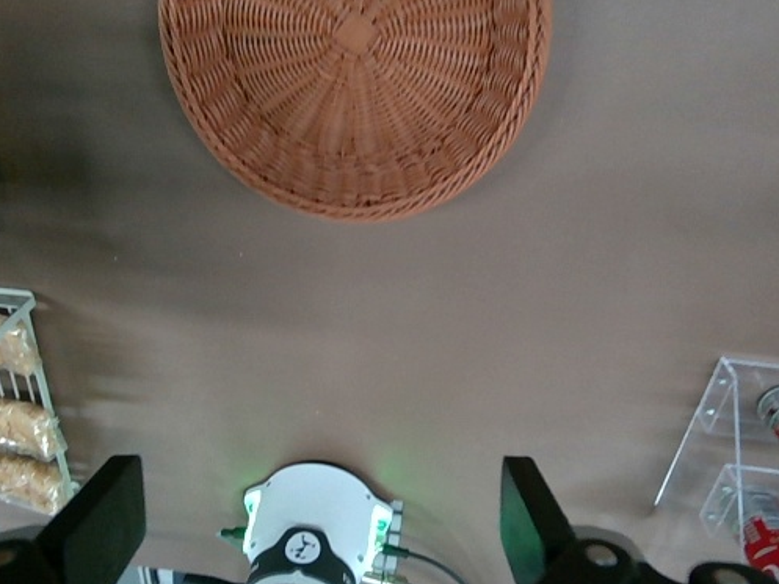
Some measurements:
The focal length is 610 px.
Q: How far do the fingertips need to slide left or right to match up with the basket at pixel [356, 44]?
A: It comes to 1 millimeter right.
